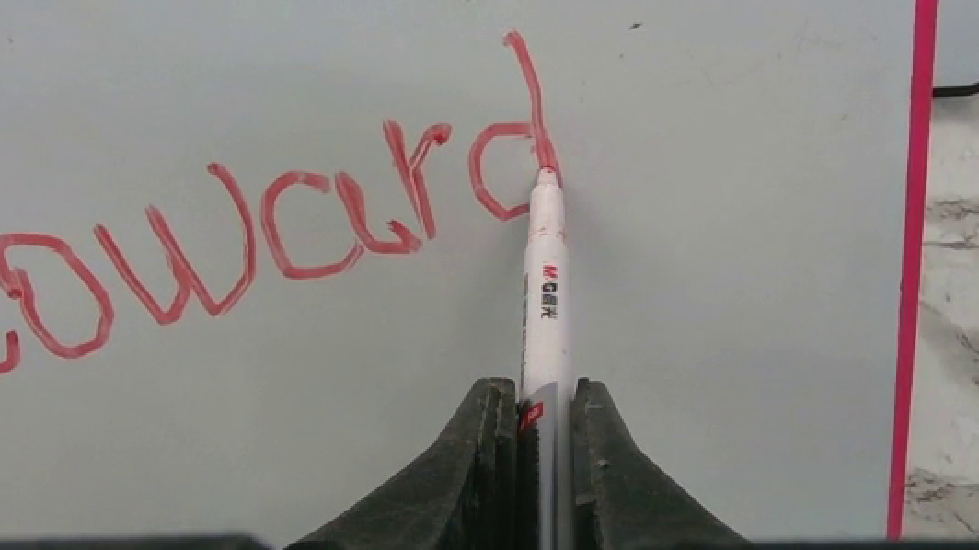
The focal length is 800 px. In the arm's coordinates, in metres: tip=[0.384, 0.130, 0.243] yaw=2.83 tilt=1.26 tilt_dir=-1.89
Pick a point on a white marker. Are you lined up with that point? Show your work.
White marker: pixel (543, 282)
Going straight down, the gripper lands at: (562, 528)
Error right in the picture ≈ -0.001 m
Error up in the picture ≈ 0.026 m
Picture right, in the arm's axes = (cos(yaw), sin(yaw)) = (cos(2.83), sin(2.83)) = (-0.952, 0.307)
Picture up, in the arm's axes = (-sin(yaw), cos(yaw)) = (-0.307, -0.952)
Move = error right * picture right + error up * picture up = -0.001 * (-0.952, 0.307) + 0.026 * (-0.307, -0.952) = (-0.007, -0.025) m
Target = tip + move = (0.384, 0.130) + (-0.007, -0.025) = (0.377, 0.105) m
Distance to move = sqrt((-0.007)^2 + (-0.025)^2) = 0.026 m
Lined up (within 0.02 m)? 0.026 >= 0.02, so no
